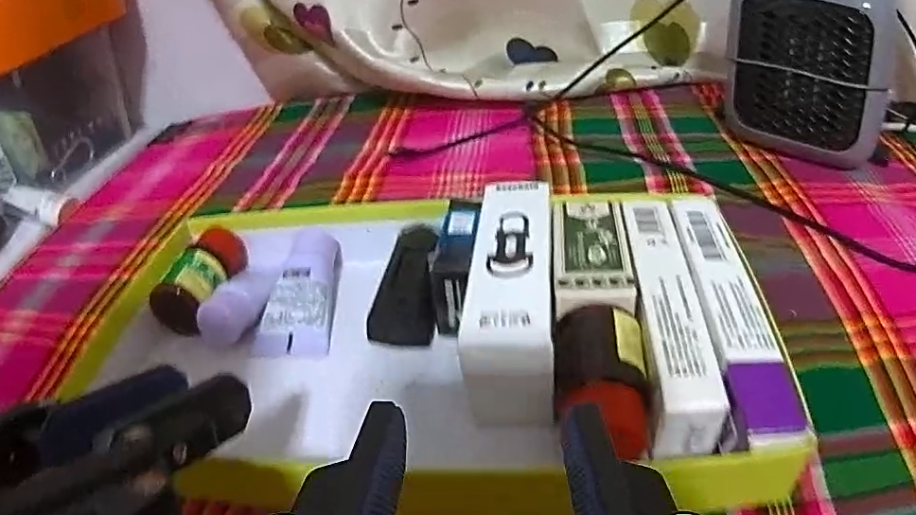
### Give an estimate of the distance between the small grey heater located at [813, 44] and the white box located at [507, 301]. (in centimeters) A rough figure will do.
28

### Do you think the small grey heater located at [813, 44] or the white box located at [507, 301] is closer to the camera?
white box

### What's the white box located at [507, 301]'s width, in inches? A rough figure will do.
1

